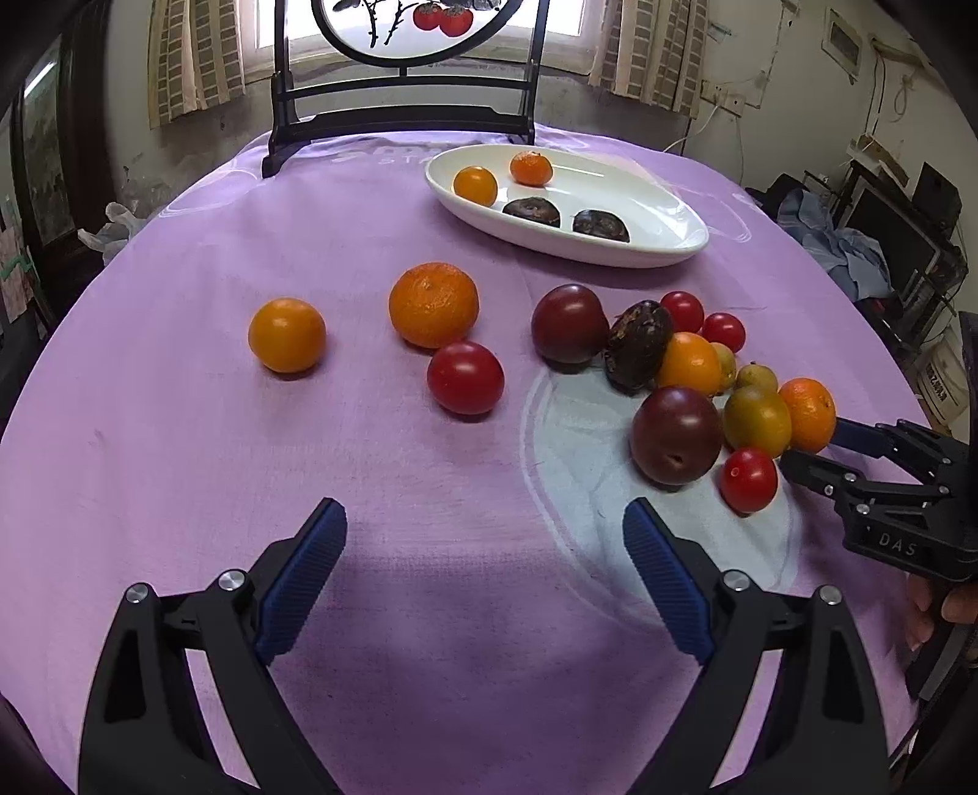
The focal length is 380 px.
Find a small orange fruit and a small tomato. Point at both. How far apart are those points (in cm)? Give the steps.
Small orange fruit: at (286, 335), depth: about 14.9 cm
Small tomato: at (466, 378), depth: about 15.0 cm
Difference in the image plane: about 8.4 cm
Depth difference = 15.0 - 14.9 = 0.1 cm
Straight-line distance = sqrt(difference in the image plane^2 + depth difference^2) = sqrt(8.4^2 + 0.1^2) = 8.4 cm
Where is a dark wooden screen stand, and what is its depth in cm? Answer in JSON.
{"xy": [404, 117], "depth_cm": 39.3}
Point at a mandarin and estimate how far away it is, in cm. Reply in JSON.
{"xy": [434, 304], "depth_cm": 16.8}
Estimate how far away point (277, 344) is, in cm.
14.9
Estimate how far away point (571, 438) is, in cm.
16.1
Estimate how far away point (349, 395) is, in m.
0.163
